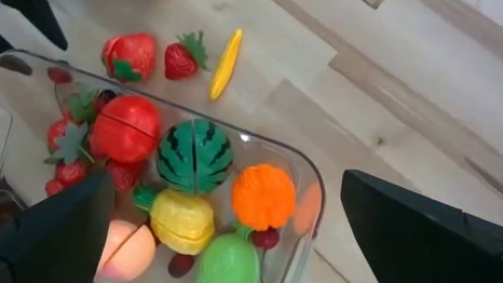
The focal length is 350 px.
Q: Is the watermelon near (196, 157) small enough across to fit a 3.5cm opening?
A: No.
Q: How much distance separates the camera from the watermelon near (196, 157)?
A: Roughly 26cm.
